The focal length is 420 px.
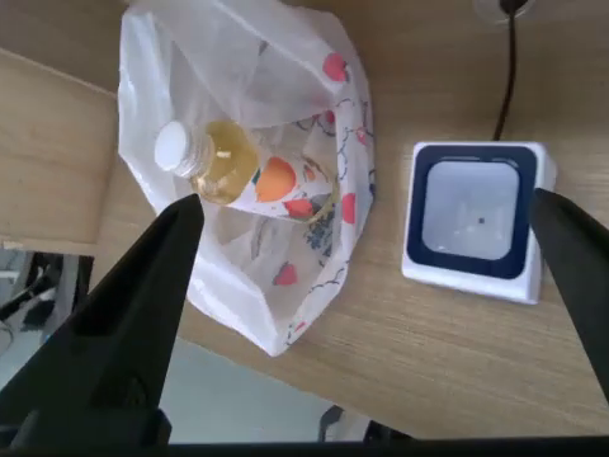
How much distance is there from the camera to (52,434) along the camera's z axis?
6.3cm

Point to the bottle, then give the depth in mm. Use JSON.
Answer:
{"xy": [225, 160], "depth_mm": 324}

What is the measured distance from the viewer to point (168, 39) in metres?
0.385

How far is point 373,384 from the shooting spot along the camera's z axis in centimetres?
37.2

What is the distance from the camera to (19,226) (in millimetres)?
637

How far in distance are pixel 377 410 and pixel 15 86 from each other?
2.039 feet

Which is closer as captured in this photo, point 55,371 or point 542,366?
point 55,371

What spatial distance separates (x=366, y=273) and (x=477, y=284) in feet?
0.426

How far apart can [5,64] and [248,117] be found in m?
0.355

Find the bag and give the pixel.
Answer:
(244, 274)

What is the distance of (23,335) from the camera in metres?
2.124

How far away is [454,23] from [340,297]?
0.279 metres

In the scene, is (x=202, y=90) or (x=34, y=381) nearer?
(x=34, y=381)

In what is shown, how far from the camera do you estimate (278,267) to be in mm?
457

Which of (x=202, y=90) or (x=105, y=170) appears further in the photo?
(x=105, y=170)

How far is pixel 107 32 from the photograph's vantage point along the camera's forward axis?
0.637 m

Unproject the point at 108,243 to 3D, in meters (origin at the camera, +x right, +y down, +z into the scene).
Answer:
(-0.302, 0.023, 0.663)

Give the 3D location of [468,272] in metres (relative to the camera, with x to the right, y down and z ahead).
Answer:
(0.114, 0.030, 0.281)

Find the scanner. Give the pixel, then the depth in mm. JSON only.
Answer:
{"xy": [477, 222], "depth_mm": 280}

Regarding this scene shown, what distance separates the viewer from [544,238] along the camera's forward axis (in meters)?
0.110
